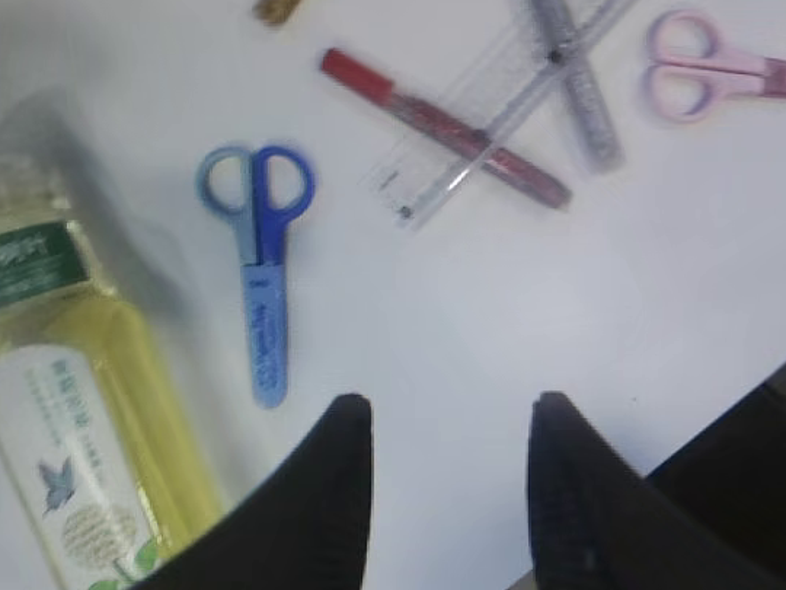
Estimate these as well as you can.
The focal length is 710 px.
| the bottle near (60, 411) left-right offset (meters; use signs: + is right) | -0.148 |
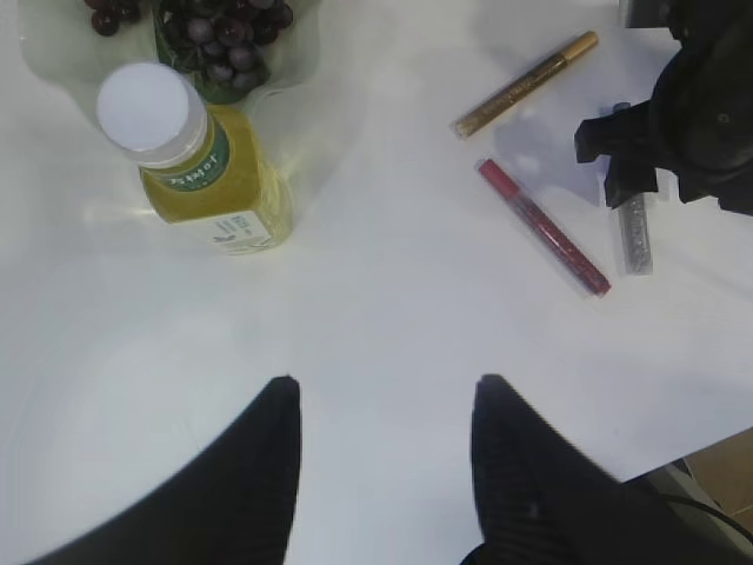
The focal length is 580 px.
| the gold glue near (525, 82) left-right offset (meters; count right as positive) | 0.107 |
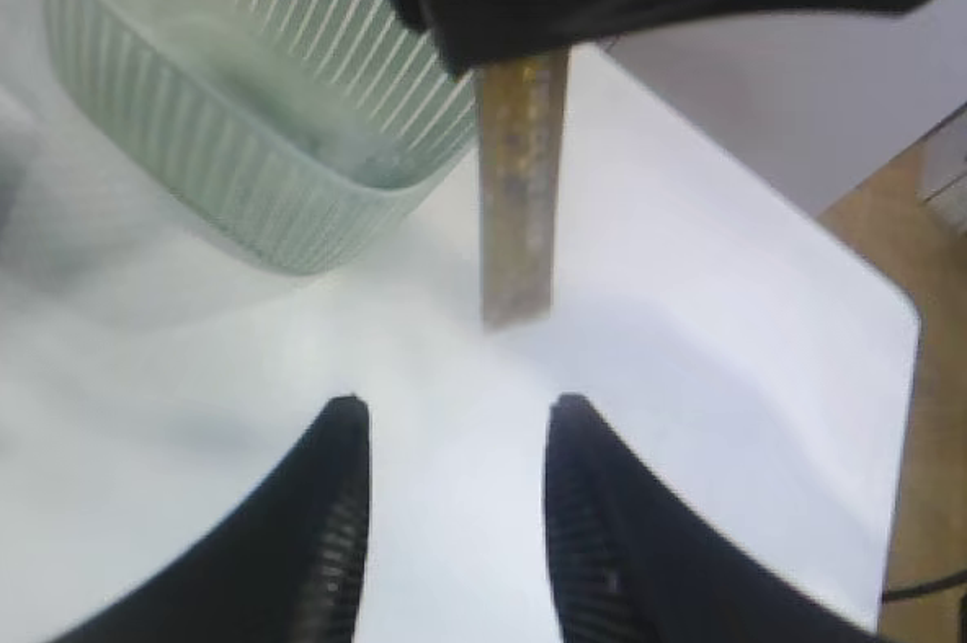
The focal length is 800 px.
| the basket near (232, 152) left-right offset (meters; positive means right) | -0.096 |
